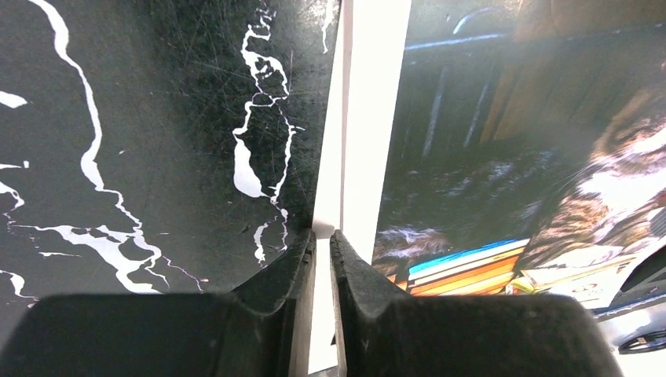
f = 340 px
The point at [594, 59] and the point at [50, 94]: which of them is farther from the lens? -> point at [594, 59]
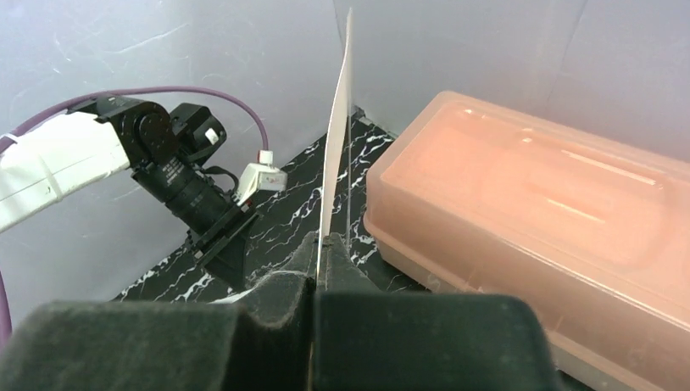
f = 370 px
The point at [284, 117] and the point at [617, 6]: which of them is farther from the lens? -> point at [284, 117]
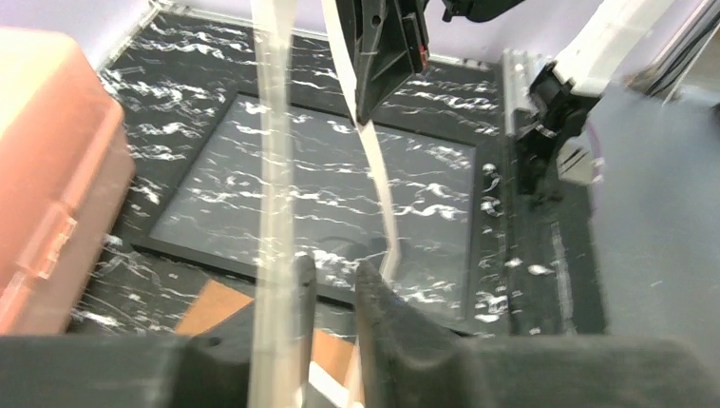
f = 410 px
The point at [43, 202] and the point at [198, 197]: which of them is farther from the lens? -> point at [198, 197]
